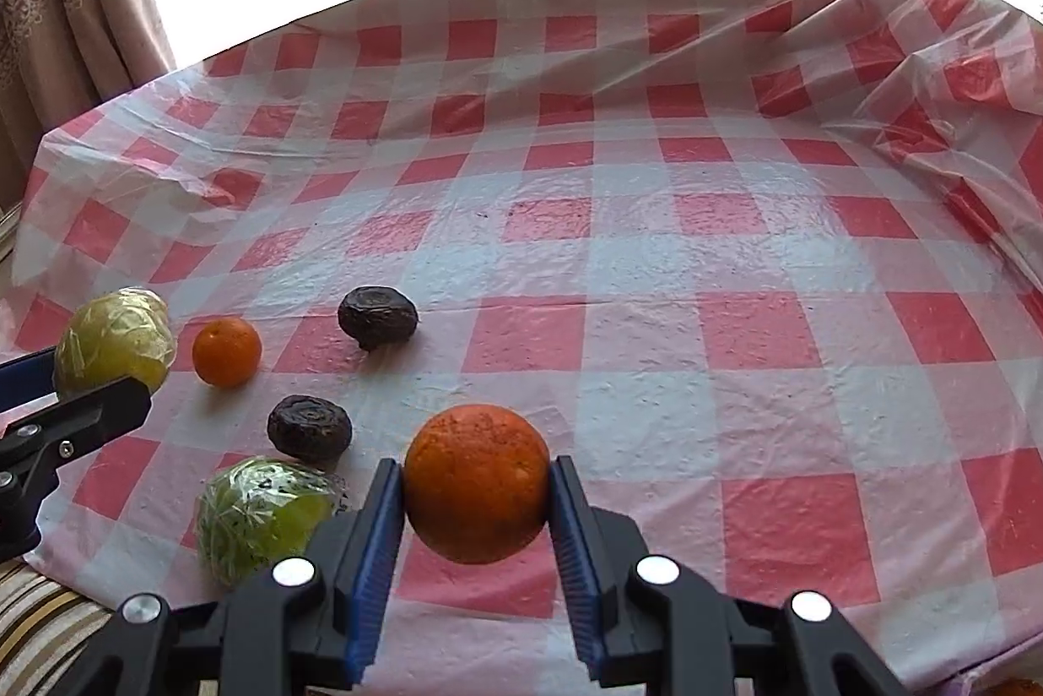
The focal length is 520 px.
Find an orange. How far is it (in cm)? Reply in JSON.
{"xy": [478, 467], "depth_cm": 10.9}
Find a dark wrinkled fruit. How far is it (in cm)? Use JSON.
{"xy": [309, 429], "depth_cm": 20.3}
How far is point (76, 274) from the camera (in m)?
0.387
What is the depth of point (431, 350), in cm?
26.2
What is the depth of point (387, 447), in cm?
22.1
